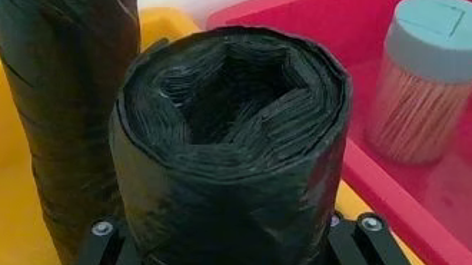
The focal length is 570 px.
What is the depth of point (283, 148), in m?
0.11
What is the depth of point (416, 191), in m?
0.31
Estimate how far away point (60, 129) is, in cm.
19.3
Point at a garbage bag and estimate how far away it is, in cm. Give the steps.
Position in the image: (208, 229)
Opposite edges: (115, 161), (341, 161)
Span in the image = 341 - 115 = 226 px
Physical span ≈ 4.6 cm
Distance = focal length × physical span / span in the image = 570 × 4.6 / 226 = 11.6 cm
